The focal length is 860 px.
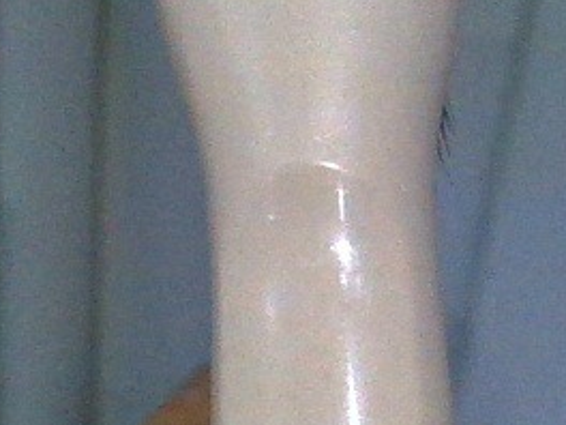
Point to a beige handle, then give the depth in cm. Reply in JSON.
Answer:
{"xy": [305, 200], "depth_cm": 8.0}

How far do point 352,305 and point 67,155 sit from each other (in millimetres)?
604

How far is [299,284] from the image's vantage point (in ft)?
0.252

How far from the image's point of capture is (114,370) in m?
0.750

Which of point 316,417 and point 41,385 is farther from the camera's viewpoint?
point 41,385

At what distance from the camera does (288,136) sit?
0.083 meters

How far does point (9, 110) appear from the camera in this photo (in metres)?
0.636

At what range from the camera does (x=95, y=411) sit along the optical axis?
764mm

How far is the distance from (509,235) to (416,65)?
0.532 meters

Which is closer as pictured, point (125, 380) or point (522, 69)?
point (522, 69)

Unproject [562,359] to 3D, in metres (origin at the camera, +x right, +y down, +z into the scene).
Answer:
(0.201, 0.107, 0.618)

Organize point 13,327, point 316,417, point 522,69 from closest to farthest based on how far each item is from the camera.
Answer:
point 316,417 → point 522,69 → point 13,327

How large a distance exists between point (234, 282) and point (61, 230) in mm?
618

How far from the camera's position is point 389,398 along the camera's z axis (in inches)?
2.87

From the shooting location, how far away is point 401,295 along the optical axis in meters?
0.078

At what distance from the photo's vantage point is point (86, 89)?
25.26 inches

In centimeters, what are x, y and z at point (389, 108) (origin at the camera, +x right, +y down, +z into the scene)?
(1.0, -1.0, 8.5)

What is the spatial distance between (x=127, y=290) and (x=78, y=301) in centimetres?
4.3

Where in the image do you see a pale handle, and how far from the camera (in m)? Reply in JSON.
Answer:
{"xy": [305, 243], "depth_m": 0.078}
